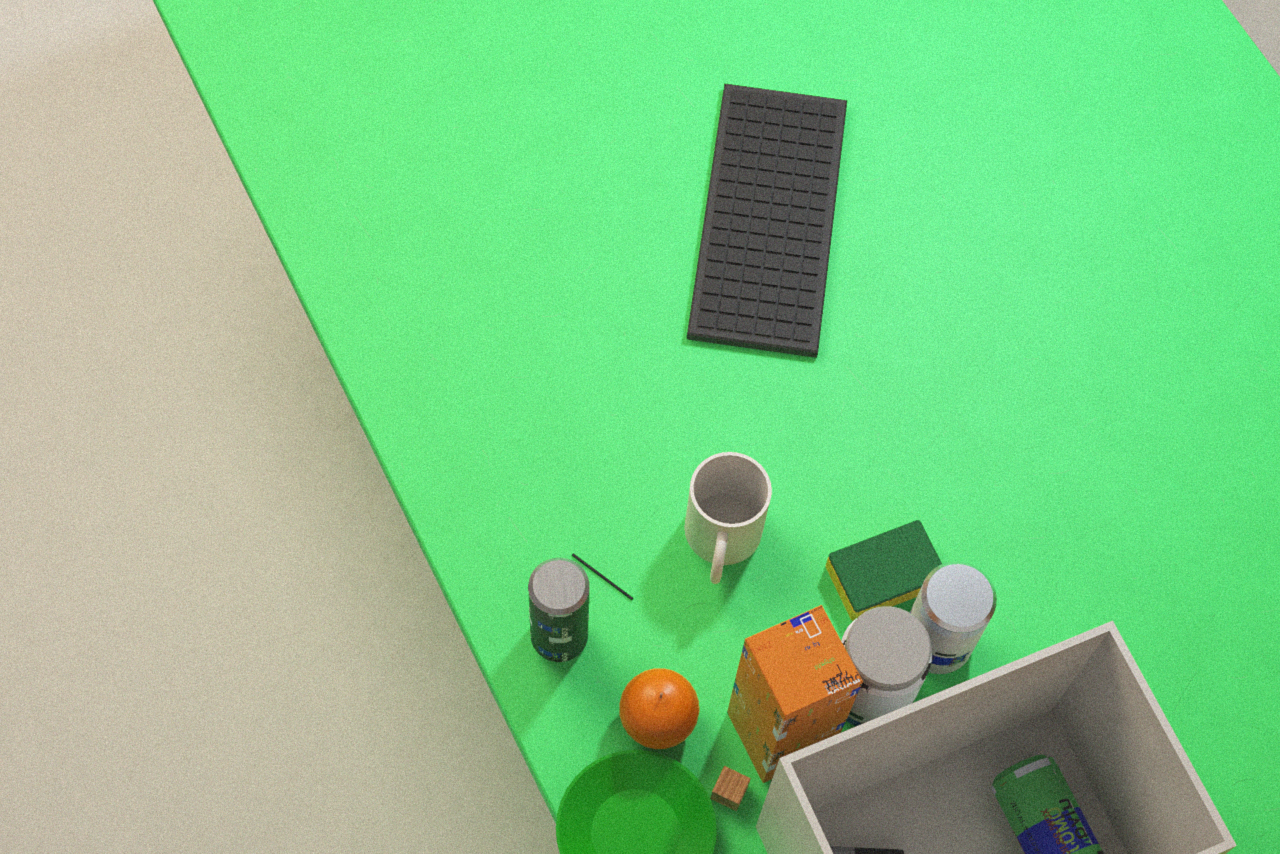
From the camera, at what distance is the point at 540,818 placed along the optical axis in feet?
7.970

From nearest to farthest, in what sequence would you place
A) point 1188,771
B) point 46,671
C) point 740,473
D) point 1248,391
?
point 1188,771, point 740,473, point 1248,391, point 46,671

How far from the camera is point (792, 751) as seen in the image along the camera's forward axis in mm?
1737

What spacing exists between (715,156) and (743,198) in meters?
0.058

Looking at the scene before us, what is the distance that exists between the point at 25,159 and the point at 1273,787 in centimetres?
187.1

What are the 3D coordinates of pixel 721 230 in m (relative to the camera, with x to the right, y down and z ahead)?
(0.082, -0.197, 2.020)

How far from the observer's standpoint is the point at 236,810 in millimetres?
2421

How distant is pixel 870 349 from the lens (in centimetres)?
198.7

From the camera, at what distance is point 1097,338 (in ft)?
6.565

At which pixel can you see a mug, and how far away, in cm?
[727, 501], 190.8 cm

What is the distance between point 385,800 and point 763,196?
0.902 meters

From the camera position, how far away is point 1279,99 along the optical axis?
2131 mm

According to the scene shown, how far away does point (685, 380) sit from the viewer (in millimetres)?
1966

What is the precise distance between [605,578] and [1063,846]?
476 millimetres

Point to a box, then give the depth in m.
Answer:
(791, 689), 1.623 m

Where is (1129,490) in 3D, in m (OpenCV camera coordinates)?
(0.470, 0.061, 1.931)

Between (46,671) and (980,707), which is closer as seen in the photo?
(980,707)

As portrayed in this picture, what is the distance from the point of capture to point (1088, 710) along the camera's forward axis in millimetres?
1743

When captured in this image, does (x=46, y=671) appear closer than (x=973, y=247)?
No
